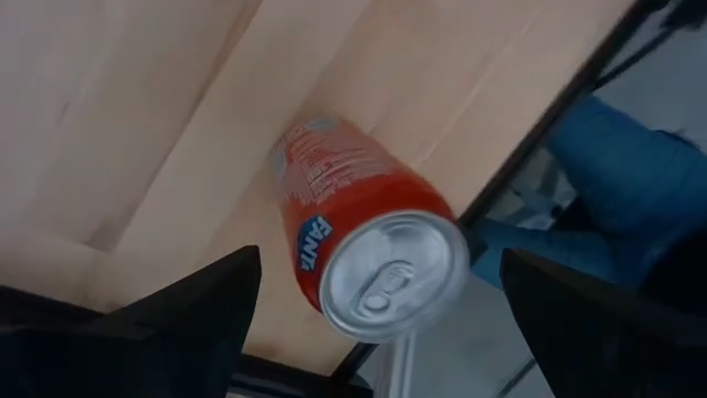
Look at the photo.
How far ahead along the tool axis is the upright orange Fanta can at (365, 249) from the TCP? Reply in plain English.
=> The axial distance from the jaws to the upright orange Fanta can at (365, 249) is 0.4 inches.
